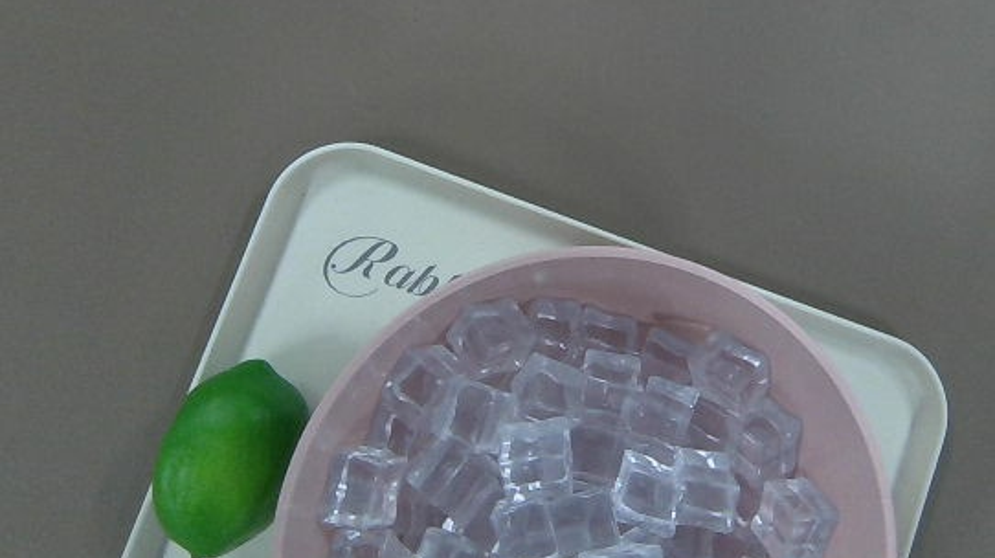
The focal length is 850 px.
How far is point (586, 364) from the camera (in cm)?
32.4
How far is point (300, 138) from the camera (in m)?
0.365
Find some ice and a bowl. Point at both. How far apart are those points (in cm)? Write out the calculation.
Ice: pixel (793, 522), depth ≈ 31.0 cm
Bowl: pixel (663, 289), depth ≈ 30.6 cm
Gap across the image ≈ 9.8 cm
Depth gap = 31.0 - 30.6 = 0.4 cm
Distance = sqrt(gap across the image^2 + depth gap^2) = sqrt(9.8^2 + 0.4^2) = 9.8 cm
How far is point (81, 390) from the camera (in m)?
0.348
